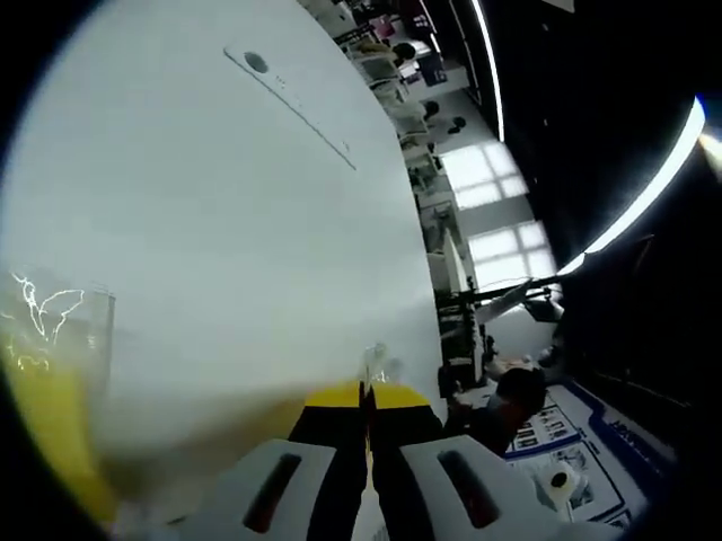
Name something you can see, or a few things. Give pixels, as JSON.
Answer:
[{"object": "clear wrap", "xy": [372, 363]}]

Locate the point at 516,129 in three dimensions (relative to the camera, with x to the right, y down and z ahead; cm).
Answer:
(312.7, -294.5, 357.5)

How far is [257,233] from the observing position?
17.0 cm

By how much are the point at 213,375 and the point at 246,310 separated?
5.1 cm

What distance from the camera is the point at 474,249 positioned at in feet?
14.82

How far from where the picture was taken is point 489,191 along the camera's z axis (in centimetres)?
450.9

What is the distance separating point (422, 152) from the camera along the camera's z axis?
13.239 ft

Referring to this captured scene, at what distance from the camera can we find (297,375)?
0.17 meters

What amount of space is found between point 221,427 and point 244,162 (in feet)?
0.64

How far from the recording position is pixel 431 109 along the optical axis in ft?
8.08

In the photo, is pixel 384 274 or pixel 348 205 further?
pixel 384 274

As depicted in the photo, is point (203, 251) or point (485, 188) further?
point (485, 188)

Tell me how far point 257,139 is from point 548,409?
387.7 centimetres

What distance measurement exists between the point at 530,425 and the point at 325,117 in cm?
345.2

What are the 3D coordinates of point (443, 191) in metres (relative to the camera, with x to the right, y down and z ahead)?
(1.662, -1.693, 4.686)

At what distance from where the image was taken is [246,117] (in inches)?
6.75

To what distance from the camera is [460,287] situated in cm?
196.7

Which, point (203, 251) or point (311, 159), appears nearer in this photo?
point (203, 251)
